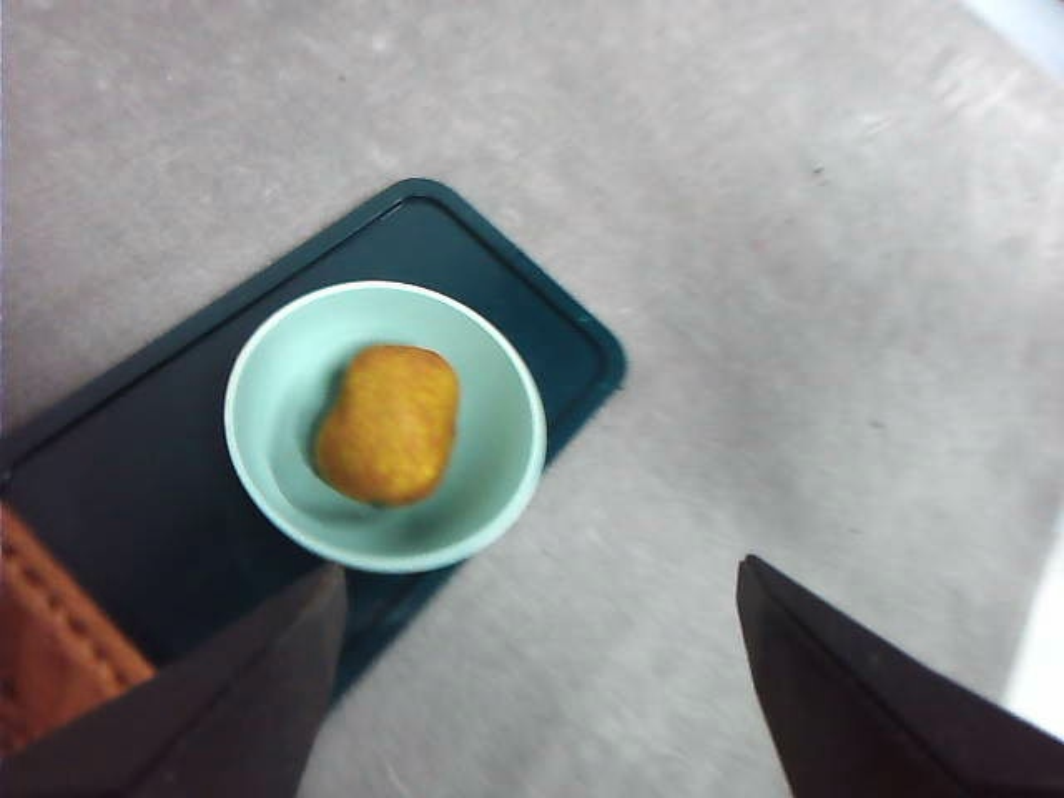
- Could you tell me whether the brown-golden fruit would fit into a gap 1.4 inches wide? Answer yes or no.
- No.
